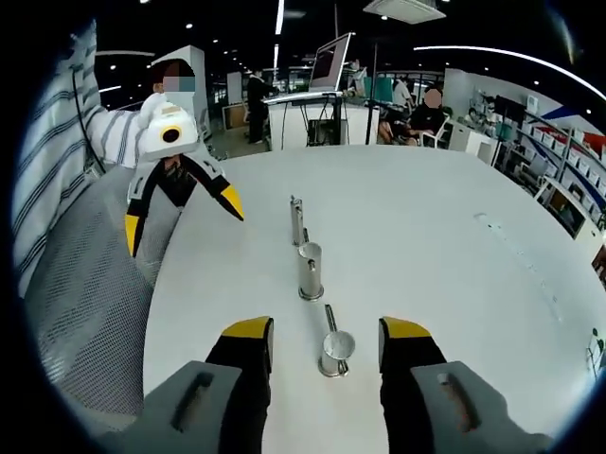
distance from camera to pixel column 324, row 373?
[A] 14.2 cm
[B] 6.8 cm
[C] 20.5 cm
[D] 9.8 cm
A

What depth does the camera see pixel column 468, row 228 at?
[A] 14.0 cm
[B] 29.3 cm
B

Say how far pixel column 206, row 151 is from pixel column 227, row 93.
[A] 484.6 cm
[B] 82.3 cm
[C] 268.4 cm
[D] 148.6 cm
A

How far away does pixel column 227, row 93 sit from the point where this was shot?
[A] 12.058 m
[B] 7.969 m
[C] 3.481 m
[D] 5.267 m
C

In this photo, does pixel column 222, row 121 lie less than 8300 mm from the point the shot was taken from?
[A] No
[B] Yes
B

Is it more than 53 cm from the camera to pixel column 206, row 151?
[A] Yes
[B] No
B

